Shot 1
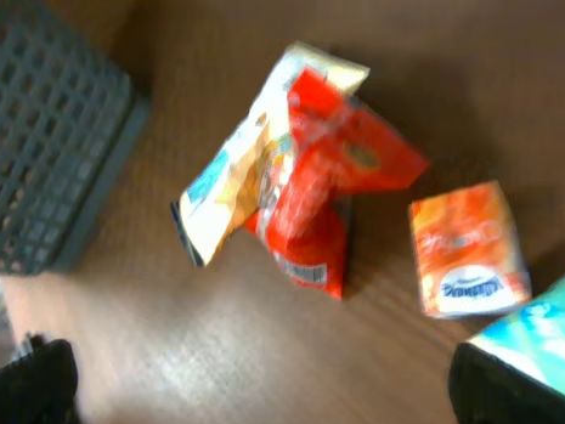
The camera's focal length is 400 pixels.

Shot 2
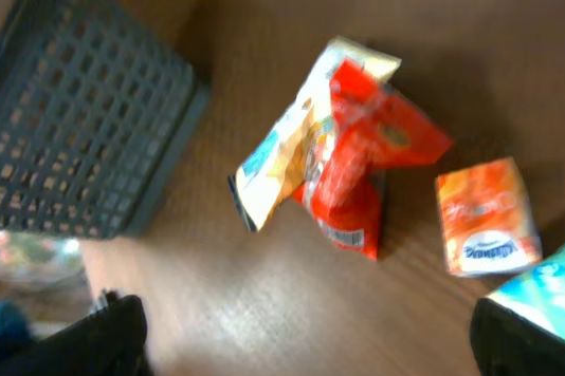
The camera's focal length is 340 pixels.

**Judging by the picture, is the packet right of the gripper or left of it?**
right

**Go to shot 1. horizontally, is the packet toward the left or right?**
right

